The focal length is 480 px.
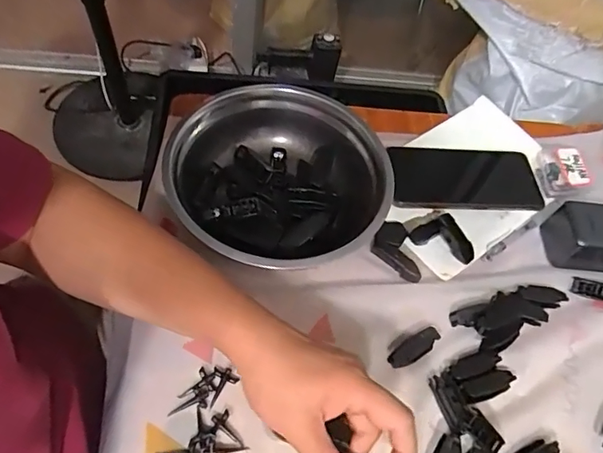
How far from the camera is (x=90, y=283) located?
345 mm

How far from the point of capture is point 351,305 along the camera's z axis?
1.423 feet

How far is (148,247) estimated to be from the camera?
0.33m

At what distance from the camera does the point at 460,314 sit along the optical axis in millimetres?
437

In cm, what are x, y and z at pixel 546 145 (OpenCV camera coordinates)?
(28.6, -9.4, 56.0)

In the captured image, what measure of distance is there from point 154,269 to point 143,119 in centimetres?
104.1

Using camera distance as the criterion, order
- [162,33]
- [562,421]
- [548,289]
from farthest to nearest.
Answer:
1. [162,33]
2. [548,289]
3. [562,421]

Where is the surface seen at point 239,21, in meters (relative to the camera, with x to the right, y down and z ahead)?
(-0.174, -0.578, 1.353)

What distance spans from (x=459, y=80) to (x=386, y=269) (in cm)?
89.3

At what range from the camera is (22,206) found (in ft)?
1.03

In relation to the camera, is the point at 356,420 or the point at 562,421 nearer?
the point at 356,420

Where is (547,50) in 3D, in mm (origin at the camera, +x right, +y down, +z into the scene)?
(523, -373, 1021)

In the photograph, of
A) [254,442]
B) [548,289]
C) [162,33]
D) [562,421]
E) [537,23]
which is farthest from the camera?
[162,33]

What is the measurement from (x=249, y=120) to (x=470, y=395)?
32.8 centimetres

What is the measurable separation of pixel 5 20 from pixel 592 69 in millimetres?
1777

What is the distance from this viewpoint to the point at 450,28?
4.899ft

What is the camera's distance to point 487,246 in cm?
48.4

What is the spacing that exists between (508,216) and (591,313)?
12.1cm

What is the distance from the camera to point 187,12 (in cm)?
157.9

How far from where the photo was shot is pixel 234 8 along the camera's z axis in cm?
134.0

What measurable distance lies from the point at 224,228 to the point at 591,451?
0.37 m

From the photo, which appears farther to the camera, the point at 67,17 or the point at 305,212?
the point at 67,17

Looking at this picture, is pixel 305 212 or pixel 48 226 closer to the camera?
pixel 48 226
